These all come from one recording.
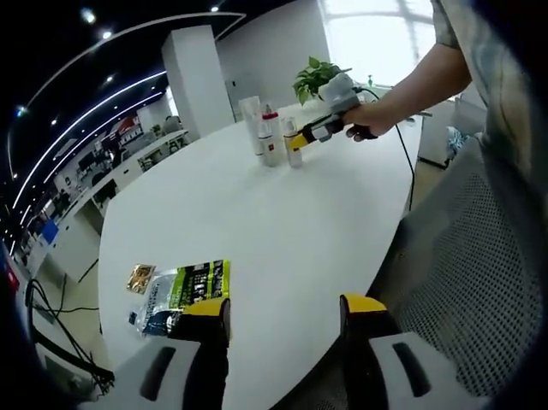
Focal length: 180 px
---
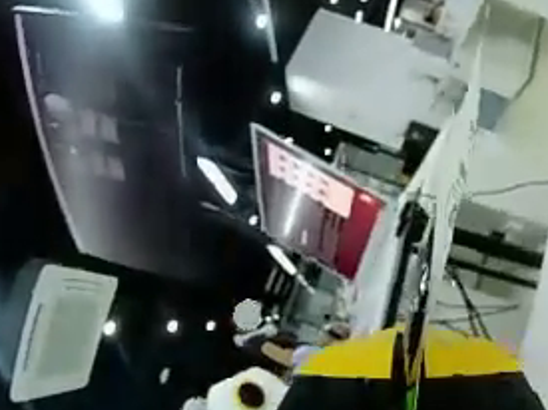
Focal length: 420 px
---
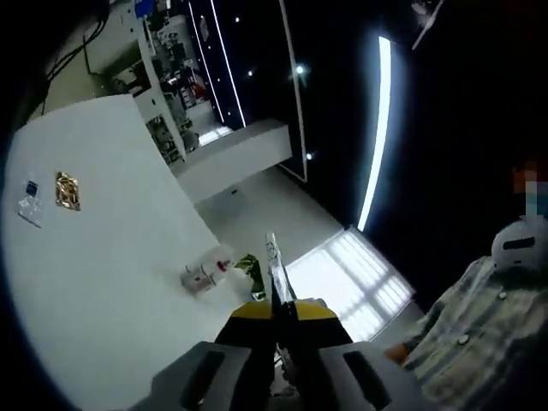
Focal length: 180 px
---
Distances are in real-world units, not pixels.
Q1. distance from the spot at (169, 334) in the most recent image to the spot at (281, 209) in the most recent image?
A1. 3.175 meters

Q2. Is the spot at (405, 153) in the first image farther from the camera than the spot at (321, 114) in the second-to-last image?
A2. No

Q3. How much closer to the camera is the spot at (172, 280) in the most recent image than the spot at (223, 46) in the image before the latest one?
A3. 3.464 meters

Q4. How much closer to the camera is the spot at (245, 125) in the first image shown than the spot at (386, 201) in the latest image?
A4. 1.356 meters

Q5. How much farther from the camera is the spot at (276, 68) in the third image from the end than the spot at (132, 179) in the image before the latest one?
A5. 1.383 meters

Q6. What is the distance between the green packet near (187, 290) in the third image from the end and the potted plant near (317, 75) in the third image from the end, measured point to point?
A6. 1.107 meters

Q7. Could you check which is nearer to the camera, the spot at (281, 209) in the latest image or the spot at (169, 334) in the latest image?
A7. The spot at (169, 334) in the latest image

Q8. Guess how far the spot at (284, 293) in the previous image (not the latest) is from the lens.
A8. 5.226 meters

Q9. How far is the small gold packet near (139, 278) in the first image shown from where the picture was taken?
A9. 0.229 meters

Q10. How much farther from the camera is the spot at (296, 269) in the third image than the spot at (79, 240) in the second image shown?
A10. 1.748 meters

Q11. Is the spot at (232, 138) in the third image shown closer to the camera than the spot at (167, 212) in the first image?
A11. No

